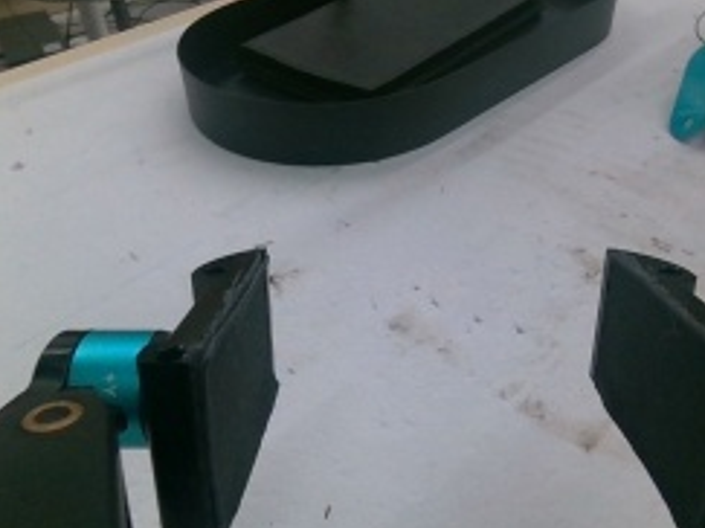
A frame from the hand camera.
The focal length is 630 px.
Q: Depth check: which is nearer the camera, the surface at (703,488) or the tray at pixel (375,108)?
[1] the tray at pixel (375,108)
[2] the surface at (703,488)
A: 2
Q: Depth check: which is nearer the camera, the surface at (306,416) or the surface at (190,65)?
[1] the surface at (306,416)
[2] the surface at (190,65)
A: 1
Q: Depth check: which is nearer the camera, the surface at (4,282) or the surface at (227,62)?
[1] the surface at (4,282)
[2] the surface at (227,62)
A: 1
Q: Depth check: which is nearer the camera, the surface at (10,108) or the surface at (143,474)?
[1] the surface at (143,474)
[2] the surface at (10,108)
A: 1
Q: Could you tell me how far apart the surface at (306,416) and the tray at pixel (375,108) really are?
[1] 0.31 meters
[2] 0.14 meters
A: 2
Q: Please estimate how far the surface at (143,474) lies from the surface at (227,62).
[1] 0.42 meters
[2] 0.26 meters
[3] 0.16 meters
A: 2
